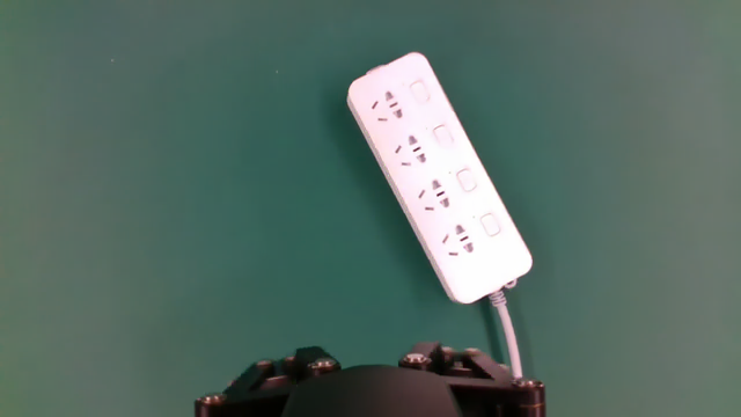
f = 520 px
How long is the power strip at x=469, y=238 at its longest point?
A. 437 mm
B. 210 mm
=> B.
What distance separates the power strip at x=469, y=238 from the camera?
A. 431 mm
B. 203 mm
=> A.
The power strip at x=469, y=238 less wide than 58 mm?
A. Yes
B. No
=> B.
